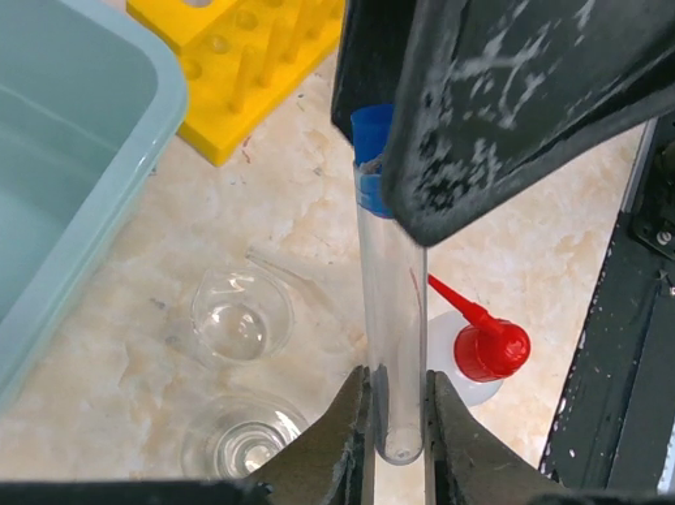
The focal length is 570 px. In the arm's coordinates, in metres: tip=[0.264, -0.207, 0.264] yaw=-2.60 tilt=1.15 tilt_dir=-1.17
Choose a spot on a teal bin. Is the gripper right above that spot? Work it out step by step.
Teal bin: at (13, 100)
Spot straight below the gripper: (286, 431)
Error right in the image ≈ -0.177 m
Error up in the image ≈ 0.186 m
Image right, in the arm's axes = (cos(yaw), sin(yaw)) = (cos(-2.60), sin(-2.60)) = (-0.857, -0.516)
Image up, in the arm's axes = (-sin(yaw), cos(yaw)) = (0.516, -0.857)
Move = error right × image right + error up × image up = -0.177 × (-0.857, -0.516) + 0.186 × (0.516, -0.857) = (0.248, -0.068) m
Target = tip + move = (0.264, -0.207) + (0.248, -0.068) = (0.512, -0.275) m
Distance to move = √(0.248² + (-0.068)²) = 0.257 m
Lined up (within 0.02 m)? 0.257 ≥ 0.02, so no
